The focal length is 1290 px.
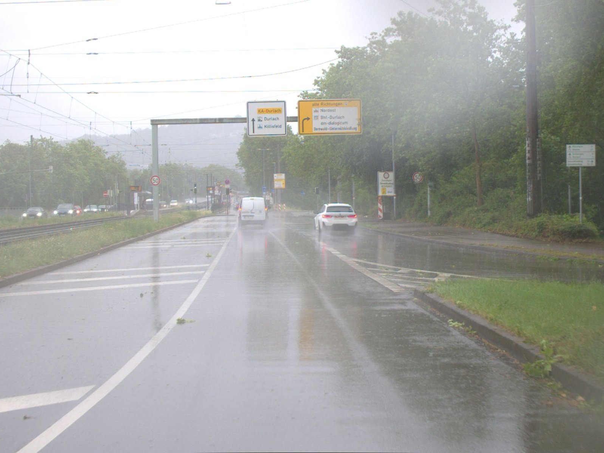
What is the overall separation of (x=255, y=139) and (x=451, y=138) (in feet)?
38.7

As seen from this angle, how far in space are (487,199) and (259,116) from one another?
16.2 metres

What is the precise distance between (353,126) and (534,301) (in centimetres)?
5682

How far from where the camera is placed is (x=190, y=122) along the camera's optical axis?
2905 inches

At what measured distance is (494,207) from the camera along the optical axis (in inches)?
2393

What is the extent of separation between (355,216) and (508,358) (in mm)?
46431

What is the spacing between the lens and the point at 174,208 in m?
73.7

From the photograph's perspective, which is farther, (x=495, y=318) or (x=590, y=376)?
(x=495, y=318)

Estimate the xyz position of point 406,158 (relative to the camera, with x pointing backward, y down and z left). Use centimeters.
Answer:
(-7145, -374, -576)

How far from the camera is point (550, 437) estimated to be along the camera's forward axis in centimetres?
850

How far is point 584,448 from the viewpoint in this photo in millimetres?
8087

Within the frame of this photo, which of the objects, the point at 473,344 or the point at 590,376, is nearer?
the point at 590,376

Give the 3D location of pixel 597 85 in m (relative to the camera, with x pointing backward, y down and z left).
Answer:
(-52.49, -5.69, -11.98)

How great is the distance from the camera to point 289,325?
7416 cm

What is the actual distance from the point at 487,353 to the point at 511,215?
42577mm

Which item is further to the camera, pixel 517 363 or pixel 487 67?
pixel 487 67

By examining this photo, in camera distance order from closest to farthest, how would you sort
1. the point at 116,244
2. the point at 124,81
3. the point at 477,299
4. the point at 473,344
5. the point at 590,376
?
the point at 590,376, the point at 473,344, the point at 477,299, the point at 116,244, the point at 124,81

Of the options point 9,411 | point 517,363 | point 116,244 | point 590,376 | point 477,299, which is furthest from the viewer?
point 116,244

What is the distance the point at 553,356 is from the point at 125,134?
6375 cm

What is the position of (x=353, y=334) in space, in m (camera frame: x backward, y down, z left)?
(-74.21, 6.16, -2.96)

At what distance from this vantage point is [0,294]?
2085cm

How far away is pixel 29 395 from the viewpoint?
33.5 feet

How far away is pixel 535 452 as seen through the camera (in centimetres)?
794
